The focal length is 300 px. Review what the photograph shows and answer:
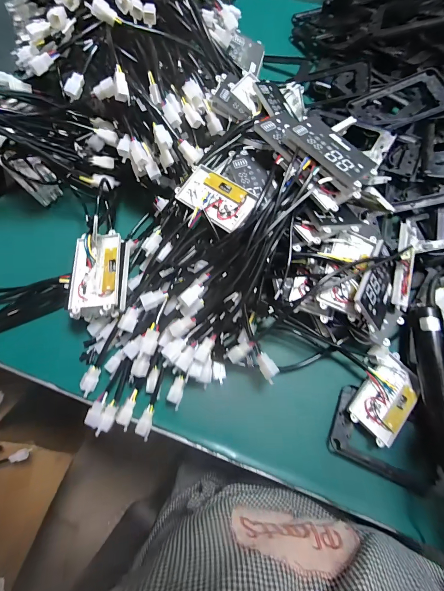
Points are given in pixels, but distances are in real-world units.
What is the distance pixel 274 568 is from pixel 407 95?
744 mm

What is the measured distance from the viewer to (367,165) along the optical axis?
0.357m

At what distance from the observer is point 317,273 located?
1.257 feet

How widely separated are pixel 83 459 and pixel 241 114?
48.97 inches

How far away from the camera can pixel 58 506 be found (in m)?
1.007

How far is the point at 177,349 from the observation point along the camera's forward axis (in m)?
0.370

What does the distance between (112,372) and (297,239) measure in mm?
302

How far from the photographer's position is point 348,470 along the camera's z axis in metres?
0.379

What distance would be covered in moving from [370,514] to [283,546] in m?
0.176

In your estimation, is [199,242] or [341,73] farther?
[341,73]

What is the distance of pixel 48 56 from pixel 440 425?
71.2 centimetres

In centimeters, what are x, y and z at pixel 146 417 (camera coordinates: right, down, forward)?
(-9.5, 15.5, 37.3)

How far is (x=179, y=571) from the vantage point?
232 mm

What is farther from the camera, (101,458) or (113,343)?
(101,458)

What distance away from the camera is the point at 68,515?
101.8 cm

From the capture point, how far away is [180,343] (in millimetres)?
373

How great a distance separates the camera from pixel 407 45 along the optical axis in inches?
23.17

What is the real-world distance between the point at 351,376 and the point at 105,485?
1.132 m

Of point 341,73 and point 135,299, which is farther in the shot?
point 341,73

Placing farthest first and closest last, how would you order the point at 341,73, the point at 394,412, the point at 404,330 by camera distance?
1. the point at 341,73
2. the point at 404,330
3. the point at 394,412

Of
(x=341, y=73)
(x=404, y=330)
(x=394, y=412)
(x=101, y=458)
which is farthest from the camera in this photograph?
(x=101, y=458)

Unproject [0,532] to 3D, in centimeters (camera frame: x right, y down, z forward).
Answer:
(-46.0, 49.3, 61.4)

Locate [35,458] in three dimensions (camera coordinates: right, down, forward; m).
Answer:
(-0.426, 0.371, 0.675)
